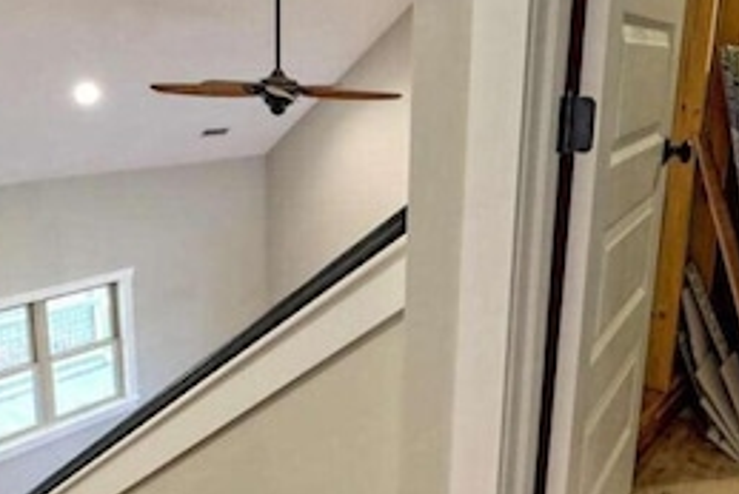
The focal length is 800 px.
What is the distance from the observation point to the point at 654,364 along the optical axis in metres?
2.43

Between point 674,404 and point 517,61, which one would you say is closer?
point 517,61

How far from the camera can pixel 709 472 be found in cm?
221

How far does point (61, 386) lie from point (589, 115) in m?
5.78

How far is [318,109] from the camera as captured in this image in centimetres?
692

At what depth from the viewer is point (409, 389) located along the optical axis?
136 cm

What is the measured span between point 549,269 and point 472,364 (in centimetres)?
19

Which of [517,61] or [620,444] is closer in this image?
[517,61]

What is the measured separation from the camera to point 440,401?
132 centimetres

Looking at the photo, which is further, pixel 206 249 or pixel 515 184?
pixel 206 249

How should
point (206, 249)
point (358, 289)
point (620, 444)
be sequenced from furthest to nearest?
1. point (206, 249)
2. point (620, 444)
3. point (358, 289)

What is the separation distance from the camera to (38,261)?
5.78 metres

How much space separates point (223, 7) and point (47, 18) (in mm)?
1005

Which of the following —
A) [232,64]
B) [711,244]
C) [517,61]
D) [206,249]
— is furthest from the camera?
[206,249]

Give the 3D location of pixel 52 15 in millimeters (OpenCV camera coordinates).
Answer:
(-1570, -1154, 4109)

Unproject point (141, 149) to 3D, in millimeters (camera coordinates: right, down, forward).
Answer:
(-1657, -709, 5986)

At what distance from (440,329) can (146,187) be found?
544 centimetres

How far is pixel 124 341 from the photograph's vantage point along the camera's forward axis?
643 cm

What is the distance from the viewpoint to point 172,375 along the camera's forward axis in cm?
689

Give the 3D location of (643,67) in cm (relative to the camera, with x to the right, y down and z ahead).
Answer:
(52, -33, 146)

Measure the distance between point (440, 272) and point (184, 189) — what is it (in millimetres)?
5650

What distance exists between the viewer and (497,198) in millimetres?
1174

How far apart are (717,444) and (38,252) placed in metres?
4.83
